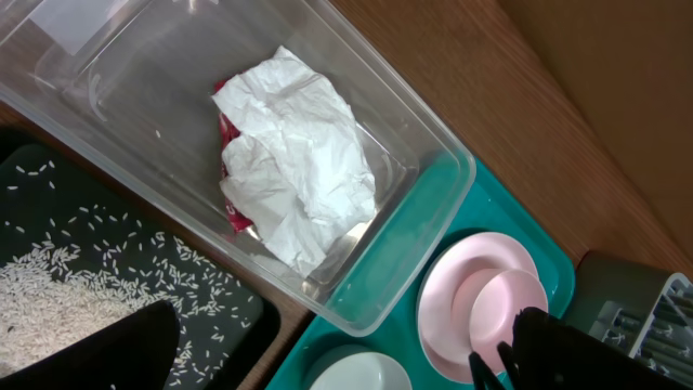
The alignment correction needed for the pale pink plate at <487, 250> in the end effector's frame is 17.4 centimeters to the right and 18.1 centimeters down.
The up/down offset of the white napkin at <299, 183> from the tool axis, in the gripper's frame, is 5.3 centimeters down.
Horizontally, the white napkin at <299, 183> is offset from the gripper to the left.
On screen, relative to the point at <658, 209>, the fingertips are lower.
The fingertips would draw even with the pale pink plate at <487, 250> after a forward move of 29.2 centimeters.
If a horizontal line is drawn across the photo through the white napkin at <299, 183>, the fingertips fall below it.
